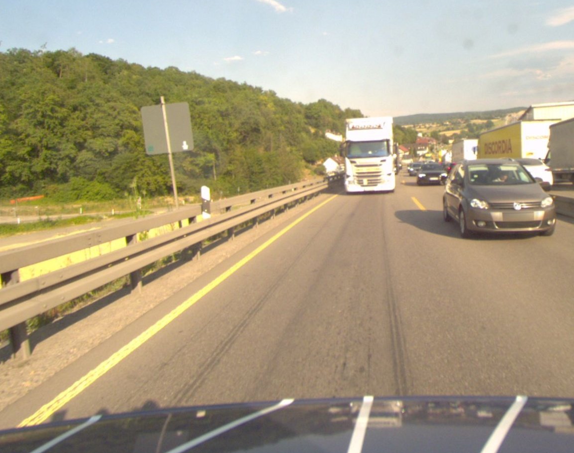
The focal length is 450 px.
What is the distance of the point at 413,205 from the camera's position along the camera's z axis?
54.4 ft

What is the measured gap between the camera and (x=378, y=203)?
18385 mm

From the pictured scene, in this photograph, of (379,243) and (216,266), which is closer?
(216,266)

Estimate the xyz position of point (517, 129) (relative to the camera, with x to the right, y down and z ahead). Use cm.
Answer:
(1493, -609, 2653)

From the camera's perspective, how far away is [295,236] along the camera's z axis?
10.9m

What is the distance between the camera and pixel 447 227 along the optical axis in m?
10.7

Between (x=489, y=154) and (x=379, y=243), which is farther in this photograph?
(x=489, y=154)

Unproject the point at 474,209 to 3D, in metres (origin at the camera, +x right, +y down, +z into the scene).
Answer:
(3.86, -0.31, 8.71)

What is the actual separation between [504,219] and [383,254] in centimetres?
264

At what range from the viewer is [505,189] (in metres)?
9.05

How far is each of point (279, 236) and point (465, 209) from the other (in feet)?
14.4

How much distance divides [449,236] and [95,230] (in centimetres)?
6098

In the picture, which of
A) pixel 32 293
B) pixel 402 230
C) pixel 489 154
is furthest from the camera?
pixel 489 154

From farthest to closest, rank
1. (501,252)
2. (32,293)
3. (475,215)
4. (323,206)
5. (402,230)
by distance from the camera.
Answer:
(323,206) > (402,230) > (475,215) > (501,252) > (32,293)

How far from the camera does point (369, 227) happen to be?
11500 millimetres

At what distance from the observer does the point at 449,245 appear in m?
8.64

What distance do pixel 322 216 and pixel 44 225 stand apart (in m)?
79.5

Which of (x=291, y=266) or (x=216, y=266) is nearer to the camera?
(x=291, y=266)

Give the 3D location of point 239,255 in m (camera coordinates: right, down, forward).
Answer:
(-0.80, 0.53, 9.19)

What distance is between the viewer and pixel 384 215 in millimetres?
14138

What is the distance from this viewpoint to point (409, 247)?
8.68 m

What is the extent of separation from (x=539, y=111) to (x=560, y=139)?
4256 cm

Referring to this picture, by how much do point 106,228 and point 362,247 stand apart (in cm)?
6098
